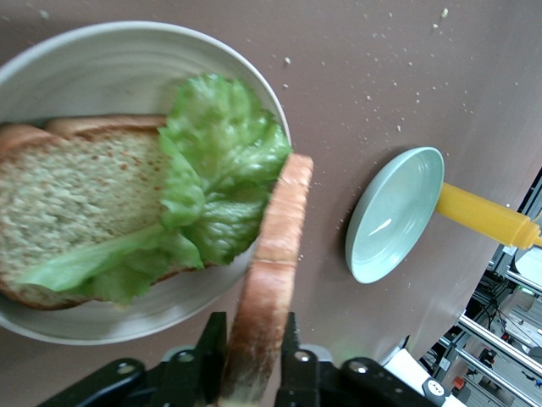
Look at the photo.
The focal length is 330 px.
In this camera frame, the fingers aim at the lettuce at pixel column 203, row 194 once they move up.
To line the gripper up with the bottom slice at pixel column 81, row 203, it should move 4 inches to the left and 2 inches up.
Relative to my fingers, the lettuce at pixel column 203, row 194 is on my left.
